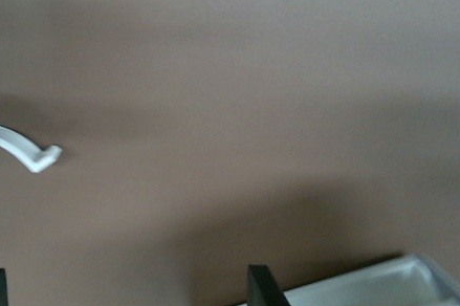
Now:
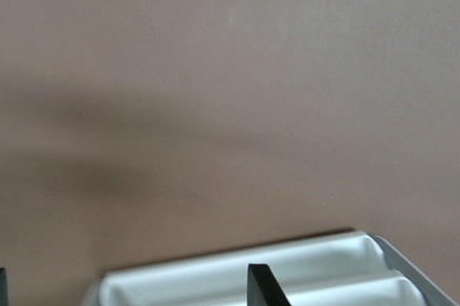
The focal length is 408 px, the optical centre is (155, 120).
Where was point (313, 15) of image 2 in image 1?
[370, 97]
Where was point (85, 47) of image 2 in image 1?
[174, 145]
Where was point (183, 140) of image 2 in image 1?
[262, 208]
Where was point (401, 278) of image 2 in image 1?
out of view
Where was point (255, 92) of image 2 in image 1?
[321, 164]
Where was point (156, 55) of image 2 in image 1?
[237, 144]
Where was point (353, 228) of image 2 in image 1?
[403, 253]
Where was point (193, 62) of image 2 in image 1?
[269, 146]
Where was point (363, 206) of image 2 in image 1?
[408, 238]
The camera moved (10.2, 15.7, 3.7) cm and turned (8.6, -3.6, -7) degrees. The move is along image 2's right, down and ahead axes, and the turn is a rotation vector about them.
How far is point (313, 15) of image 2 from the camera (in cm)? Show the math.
Match in image 1: (370, 97)
Lens distortion: small
Corrected for the turn = (370, 97) rotated by (-8.6, 3.6, 7) degrees = (403, 188)
Parallax in y = 188 − 15 = 173 px
Pixels from centre = 188 − 120 = 68 px
Depth = (focal length × move down − pixels from centre × move ahead) ÷ parallax = (408 × 15.7 − 68 × 3.7) ÷ 173 = (6405.6 − 251.6) ÷ 173 = 6154 ÷ 173 = 35.6 cm
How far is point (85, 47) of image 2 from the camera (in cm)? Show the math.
Match in image 1: (174, 145)
Lens distortion: small
Corrected for the turn = (174, 145) rotated by (-8.6, 3.6, 7) degrees = (193, 211)
Parallax in y = 211 − 47 = 164 px
Pixels from centre = 211 − 120 = 91 px
Depth = (focal length × move down − pixels from centre × move ahead) ÷ parallax = (408 × 15.7 − 91 × 3.7) ÷ 164 = (6405.6 − 336.7) ÷ 164 = 6068.9 ÷ 164 = 37.0 cm
